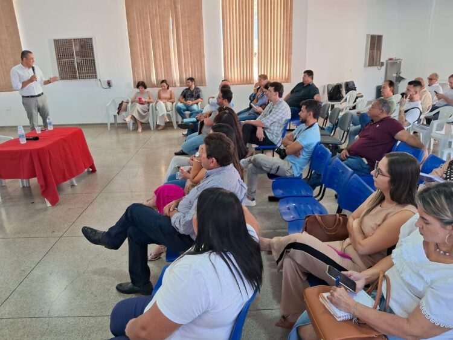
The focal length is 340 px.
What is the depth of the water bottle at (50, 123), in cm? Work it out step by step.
Edges: (48, 116), (50, 130)
Actual size ≈ 21.5 cm
Size in pixels = √((50 − 48)² + (130 − 116)²) = 14 px
Depth = focal length × actual size ÷ size in pixels = 340 × 21.5 ÷ 14 = 522.1 cm
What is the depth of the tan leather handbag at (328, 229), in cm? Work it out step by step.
Edges: (303, 228), (347, 227)
Actual size ≈ 30.8 cm
Size in pixels = √((347 − 303)² + (228 − 227)²) = 44 px
Depth = focal length × actual size ÷ size in pixels = 340 × 30.8 ÷ 44 = 238.0 cm
